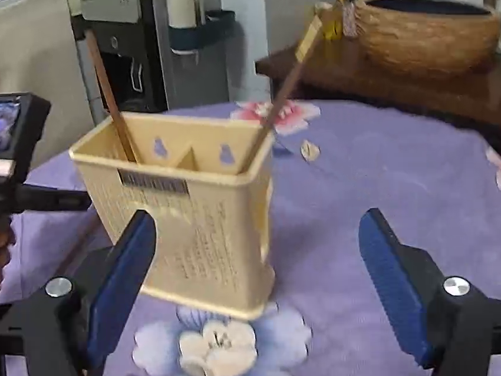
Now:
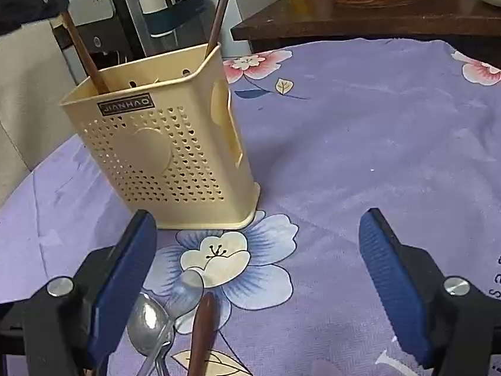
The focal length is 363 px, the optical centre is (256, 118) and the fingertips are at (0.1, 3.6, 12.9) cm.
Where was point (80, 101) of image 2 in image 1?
[97, 161]
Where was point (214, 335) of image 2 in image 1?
out of view
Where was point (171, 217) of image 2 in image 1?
[174, 288]
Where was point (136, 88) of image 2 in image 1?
[171, 169]
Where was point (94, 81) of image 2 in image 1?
[117, 129]
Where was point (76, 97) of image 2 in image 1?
[93, 152]
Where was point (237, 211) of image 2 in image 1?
[248, 301]
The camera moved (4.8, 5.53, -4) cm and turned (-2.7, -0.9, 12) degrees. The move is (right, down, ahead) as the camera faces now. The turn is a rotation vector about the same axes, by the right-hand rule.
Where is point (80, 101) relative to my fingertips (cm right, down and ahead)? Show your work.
Match in image 1: (97, 161)
Lens distortion: too large to triangulate
Depth ~ 27.9 cm
Right of the camera ~ -14.7 cm
Down from the camera ~ -1.4 cm
Offset = (right, down, depth) - fingertips = (-14.7, -1.4, 27.9) - (0.1, 3.6, 12.9) = (-14.8, -5.0, 15.0) cm
Between the fingers? no
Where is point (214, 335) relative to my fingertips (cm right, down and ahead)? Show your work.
Match in image 1: out of view, so can't triangulate
Depth ~ 23.2 cm
Right of the camera ~ -3.1 cm
Down from the camera ~ 16.0 cm
Offset = (right, down, depth) - fingertips = (-3.1, 16.0, 23.2) - (0.1, 3.6, 12.9) = (-3.2, 12.4, 10.3) cm
Between the fingers? no
